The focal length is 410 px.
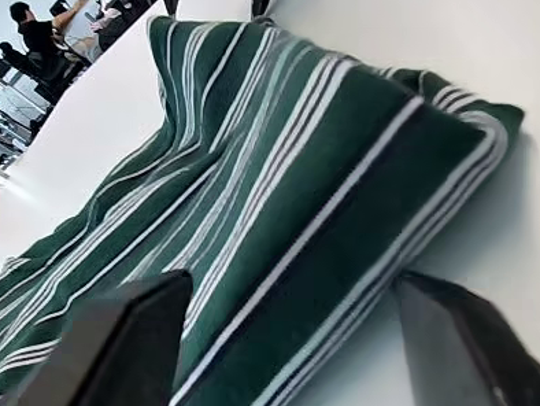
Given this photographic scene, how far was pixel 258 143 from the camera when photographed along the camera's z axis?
13.1cm

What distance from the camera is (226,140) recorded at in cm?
21.2

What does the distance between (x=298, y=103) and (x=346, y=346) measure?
0.070 m

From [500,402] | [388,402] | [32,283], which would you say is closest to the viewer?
[500,402]

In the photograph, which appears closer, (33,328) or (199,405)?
(199,405)

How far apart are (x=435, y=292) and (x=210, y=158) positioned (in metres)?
0.158

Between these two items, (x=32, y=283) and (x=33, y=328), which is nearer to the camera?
(x=33, y=328)

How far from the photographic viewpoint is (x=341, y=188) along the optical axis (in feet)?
0.334

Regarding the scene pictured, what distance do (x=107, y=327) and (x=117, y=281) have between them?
0.148m

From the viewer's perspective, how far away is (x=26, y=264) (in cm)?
30.8

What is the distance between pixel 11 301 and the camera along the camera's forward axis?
29.2 centimetres

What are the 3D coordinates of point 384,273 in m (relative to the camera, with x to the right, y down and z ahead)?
(0.028, 0.018, 0.101)

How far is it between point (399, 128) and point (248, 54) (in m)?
0.125

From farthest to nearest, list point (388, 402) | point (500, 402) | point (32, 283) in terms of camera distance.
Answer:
point (32, 283) → point (388, 402) → point (500, 402)

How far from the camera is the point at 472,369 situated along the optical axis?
61 millimetres

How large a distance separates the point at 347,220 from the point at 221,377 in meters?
0.052

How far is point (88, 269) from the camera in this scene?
0.217 meters

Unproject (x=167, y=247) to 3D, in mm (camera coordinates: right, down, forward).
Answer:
(-46, 20, 186)

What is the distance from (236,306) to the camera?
0.346 ft

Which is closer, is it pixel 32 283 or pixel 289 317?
pixel 289 317

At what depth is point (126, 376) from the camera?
6.5 cm

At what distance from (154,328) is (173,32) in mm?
218

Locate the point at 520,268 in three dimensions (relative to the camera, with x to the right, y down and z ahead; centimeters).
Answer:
(5.9, 1.5, 9.6)
